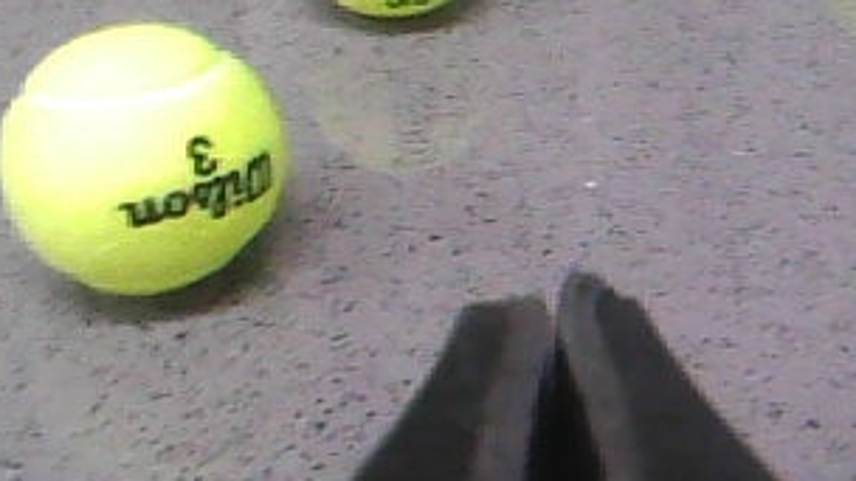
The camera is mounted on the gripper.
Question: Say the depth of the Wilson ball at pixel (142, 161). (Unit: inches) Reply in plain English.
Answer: The depth at the Wilson ball at pixel (142, 161) is 12.5 inches.

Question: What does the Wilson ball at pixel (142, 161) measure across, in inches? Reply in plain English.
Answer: Side to side, the width of the Wilson ball at pixel (142, 161) is about 2.6 inches.

